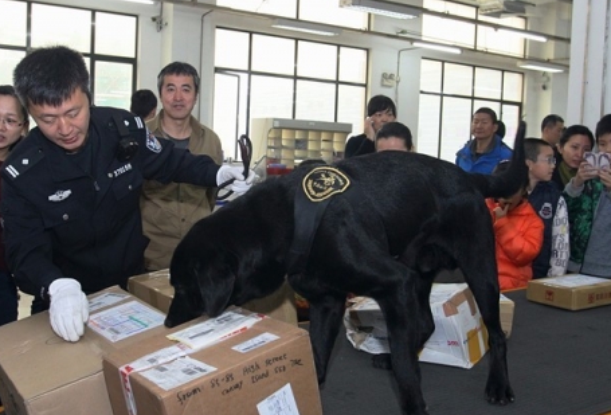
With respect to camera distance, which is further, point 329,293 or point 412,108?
point 412,108

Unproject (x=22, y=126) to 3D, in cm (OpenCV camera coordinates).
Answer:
(-99, -28, 233)

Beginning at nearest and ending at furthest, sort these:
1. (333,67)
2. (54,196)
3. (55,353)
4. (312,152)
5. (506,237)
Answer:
(55,353), (54,196), (506,237), (312,152), (333,67)

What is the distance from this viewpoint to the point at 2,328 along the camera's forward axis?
1666 mm

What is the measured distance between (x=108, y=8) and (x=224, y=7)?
1997 millimetres

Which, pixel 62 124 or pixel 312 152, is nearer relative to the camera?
pixel 62 124

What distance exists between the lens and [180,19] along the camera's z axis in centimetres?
1156

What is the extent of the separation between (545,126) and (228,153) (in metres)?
7.99

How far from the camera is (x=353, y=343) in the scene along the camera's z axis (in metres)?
2.18

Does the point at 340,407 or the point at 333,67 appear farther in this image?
the point at 333,67

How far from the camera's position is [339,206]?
1564 millimetres

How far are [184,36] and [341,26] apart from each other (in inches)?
130

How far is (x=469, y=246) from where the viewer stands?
1792mm

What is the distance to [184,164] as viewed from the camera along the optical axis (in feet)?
6.88

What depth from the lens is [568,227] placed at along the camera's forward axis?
10.4 ft

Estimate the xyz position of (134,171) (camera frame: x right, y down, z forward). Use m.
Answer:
(-0.50, -0.11, 1.93)

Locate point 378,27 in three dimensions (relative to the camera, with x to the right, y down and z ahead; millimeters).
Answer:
(1588, -3930, 14003)

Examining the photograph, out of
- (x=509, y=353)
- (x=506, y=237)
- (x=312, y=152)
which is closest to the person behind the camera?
(x=509, y=353)

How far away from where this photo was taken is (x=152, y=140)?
203cm

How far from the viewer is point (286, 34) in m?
13.3

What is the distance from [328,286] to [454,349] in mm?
623

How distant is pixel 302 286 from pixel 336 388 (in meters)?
0.37

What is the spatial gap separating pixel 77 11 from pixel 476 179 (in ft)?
35.2
